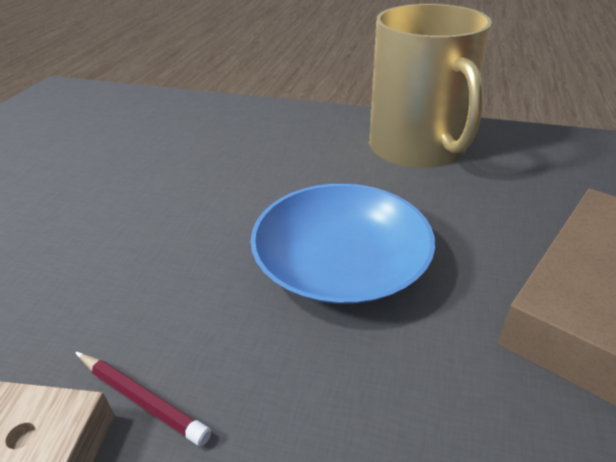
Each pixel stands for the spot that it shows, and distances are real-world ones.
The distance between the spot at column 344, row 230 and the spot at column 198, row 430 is 0.177 meters.
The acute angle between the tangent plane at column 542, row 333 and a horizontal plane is 90°.
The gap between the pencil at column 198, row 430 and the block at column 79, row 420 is 0.009 meters.
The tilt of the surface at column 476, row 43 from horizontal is 90°.
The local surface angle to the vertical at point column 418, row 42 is 0°.
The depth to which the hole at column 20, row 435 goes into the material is 0.006 meters.
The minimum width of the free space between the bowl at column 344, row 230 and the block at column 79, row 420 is 0.108 meters.
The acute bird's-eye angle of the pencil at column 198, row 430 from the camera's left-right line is 32°.
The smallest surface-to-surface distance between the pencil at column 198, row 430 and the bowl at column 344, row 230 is 0.086 meters.
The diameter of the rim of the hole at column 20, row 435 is 0.013 meters.
